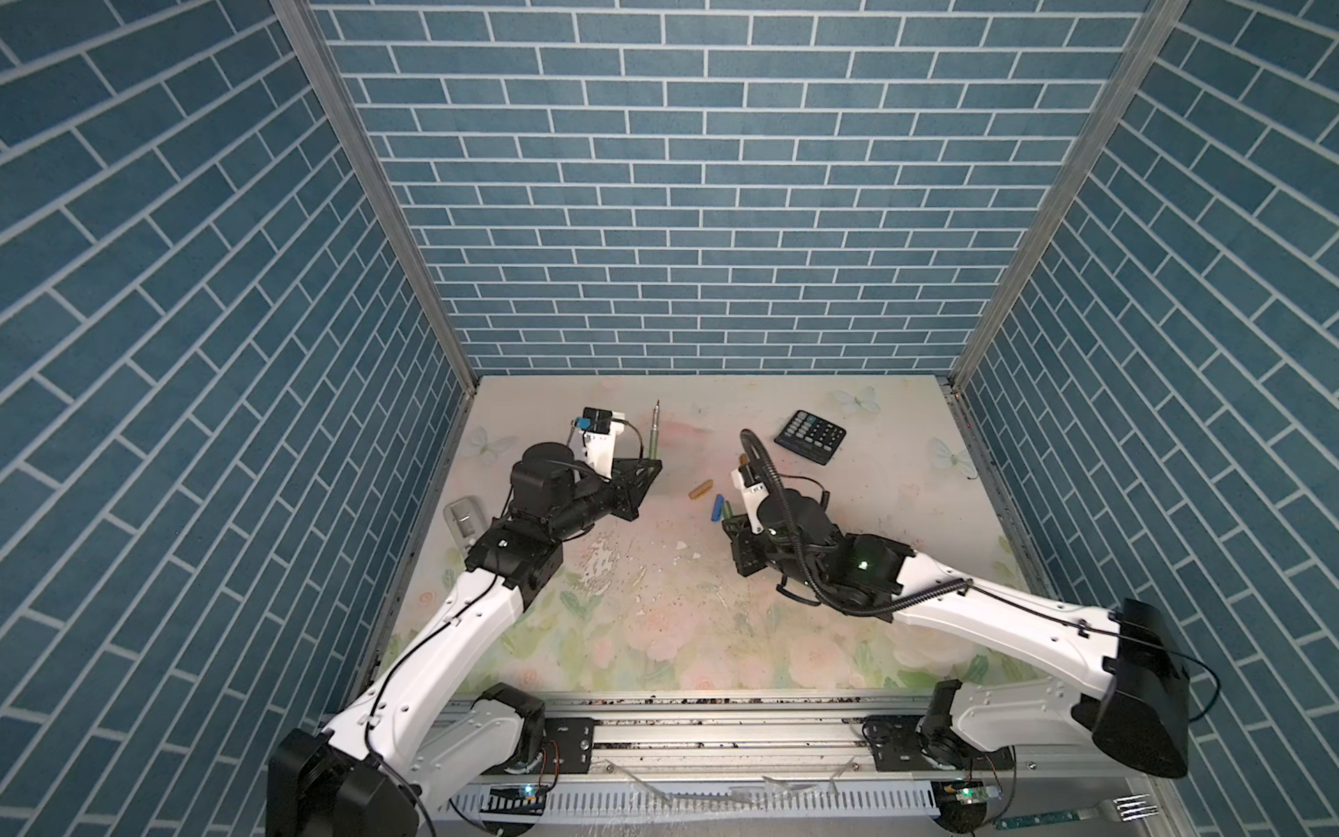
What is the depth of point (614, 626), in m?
0.869
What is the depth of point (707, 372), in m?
1.263
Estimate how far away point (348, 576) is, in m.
0.835
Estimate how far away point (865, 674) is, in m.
0.824
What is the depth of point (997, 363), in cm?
113.2
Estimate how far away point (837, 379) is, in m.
1.248
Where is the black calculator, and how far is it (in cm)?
(815, 438), 109.9 cm
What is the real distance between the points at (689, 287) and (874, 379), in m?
0.514
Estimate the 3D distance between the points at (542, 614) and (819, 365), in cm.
81.5
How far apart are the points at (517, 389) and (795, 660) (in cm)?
84.8
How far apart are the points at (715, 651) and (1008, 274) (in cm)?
93.1
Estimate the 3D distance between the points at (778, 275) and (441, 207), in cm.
65.3
